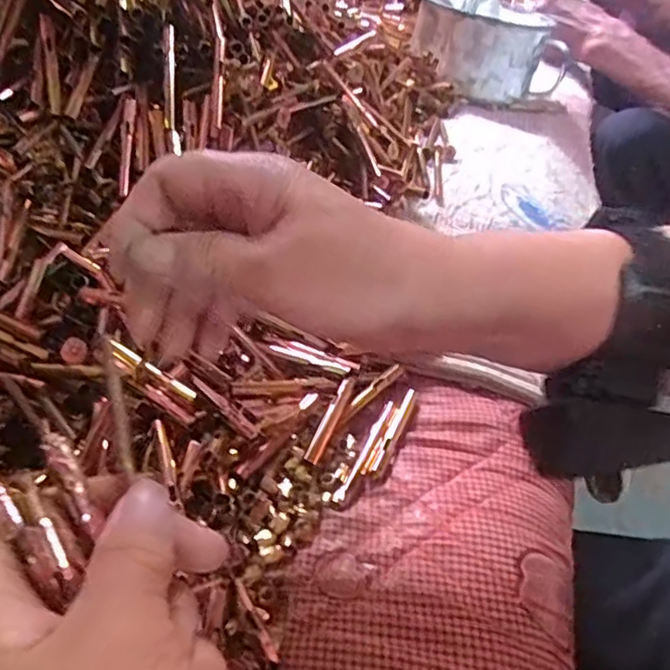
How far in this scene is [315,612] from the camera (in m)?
0.25

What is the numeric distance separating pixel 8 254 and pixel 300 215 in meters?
0.21

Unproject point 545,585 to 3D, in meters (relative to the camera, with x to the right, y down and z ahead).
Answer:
(0.091, 0.108, 0.266)

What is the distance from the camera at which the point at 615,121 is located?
728 millimetres

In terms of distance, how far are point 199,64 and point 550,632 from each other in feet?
1.17

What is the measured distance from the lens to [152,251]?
0.725 feet

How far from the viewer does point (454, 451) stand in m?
0.31

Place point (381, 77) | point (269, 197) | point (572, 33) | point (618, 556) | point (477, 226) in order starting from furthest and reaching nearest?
1. point (572, 33)
2. point (381, 77)
3. point (477, 226)
4. point (618, 556)
5. point (269, 197)

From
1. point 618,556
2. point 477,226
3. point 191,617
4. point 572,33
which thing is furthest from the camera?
point 572,33

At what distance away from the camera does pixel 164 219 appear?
0.23 m

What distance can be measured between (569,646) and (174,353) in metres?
0.20

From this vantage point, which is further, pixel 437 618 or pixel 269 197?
pixel 437 618

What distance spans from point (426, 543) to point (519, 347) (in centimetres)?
9.7

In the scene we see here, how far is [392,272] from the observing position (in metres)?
0.20

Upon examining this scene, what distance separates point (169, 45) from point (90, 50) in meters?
0.04

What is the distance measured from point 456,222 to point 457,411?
0.584 ft

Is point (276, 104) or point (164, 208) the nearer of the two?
point (164, 208)

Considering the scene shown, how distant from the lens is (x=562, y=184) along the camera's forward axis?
0.54 m

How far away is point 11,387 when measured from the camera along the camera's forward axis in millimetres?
276

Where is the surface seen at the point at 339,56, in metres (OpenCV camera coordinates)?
(0.003, -0.204, 0.454)

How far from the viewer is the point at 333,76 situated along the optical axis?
449 millimetres

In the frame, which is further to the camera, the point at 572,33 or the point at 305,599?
the point at 572,33

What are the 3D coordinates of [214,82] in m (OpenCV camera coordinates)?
(-0.073, -0.152, 0.372)
